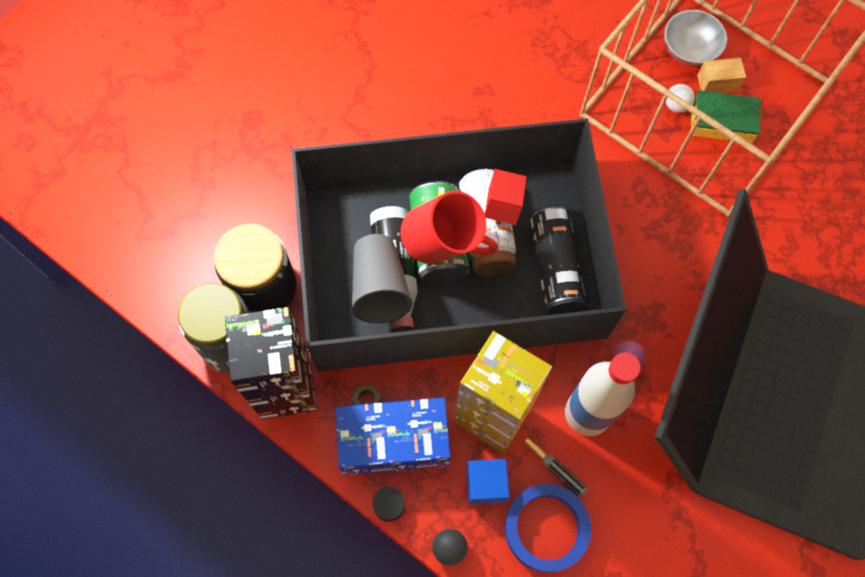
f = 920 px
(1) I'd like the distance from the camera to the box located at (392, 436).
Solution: 43.3 inches
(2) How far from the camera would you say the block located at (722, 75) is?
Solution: 51.3 inches
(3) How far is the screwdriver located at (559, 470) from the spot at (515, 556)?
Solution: 4.6 inches
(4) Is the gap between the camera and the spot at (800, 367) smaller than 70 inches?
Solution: yes
